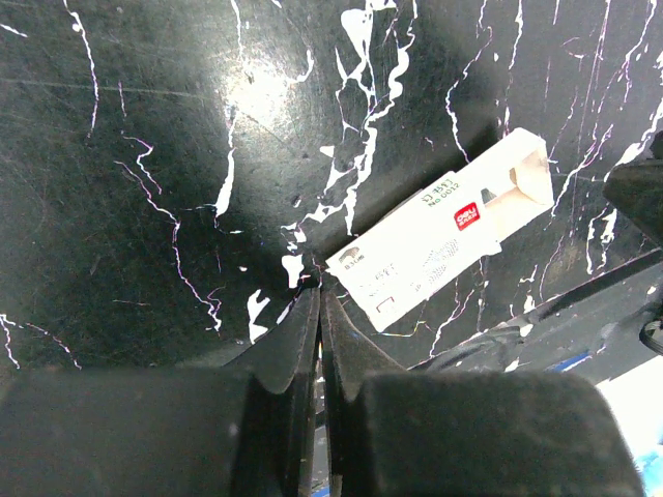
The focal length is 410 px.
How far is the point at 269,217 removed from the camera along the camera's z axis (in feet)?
0.414

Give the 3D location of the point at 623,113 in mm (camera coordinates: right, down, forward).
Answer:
(123, -57, 165)

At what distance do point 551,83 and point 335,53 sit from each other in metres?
0.085

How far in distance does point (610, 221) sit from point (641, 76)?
74 mm

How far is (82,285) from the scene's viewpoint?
11.4 cm

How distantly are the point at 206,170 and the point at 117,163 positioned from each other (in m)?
0.022

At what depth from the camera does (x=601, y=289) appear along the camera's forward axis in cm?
24.8

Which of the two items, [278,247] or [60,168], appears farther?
[278,247]

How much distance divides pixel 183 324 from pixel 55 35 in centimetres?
8.7

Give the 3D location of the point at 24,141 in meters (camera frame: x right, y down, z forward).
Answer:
(-0.068, -0.025, 0.091)

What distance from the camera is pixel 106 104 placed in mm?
93

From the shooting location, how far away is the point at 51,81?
3.42 inches

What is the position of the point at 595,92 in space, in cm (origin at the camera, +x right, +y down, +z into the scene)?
(10.3, -6.1, 15.2)

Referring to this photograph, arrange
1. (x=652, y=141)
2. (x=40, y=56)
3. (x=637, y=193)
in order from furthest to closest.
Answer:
(x=652, y=141) → (x=637, y=193) → (x=40, y=56)

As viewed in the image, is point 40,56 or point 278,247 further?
point 278,247

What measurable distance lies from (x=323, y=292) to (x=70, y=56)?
0.330 ft

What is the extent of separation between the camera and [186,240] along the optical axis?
11.9 centimetres

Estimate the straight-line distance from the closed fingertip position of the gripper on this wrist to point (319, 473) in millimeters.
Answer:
132

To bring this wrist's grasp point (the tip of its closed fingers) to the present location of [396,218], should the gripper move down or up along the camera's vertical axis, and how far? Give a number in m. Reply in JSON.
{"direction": "up", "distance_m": 0.029}

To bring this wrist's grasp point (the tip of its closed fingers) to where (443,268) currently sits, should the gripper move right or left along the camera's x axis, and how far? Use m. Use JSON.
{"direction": "right", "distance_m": 0.043}

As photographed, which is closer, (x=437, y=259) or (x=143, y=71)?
(x=143, y=71)

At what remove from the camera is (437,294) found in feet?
0.590

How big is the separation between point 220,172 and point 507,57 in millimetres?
98

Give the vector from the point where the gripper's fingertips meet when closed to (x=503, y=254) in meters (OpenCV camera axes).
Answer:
(0.084, -0.017, 0.034)

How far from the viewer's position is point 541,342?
0.253 metres

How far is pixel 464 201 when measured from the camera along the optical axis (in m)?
0.129

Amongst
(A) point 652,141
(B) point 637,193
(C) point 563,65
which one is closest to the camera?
(B) point 637,193
